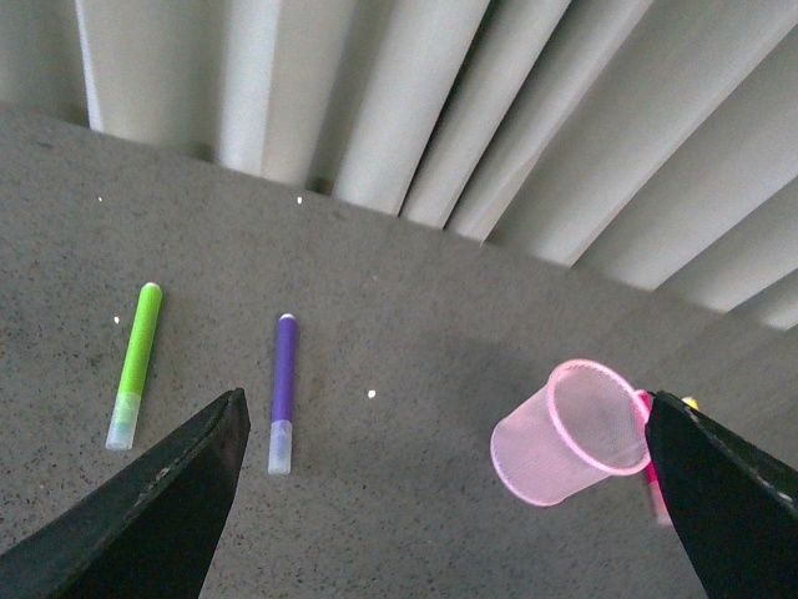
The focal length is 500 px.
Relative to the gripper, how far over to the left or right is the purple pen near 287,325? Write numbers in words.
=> four inches left
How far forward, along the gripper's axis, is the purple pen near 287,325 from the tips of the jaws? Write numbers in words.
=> eleven inches
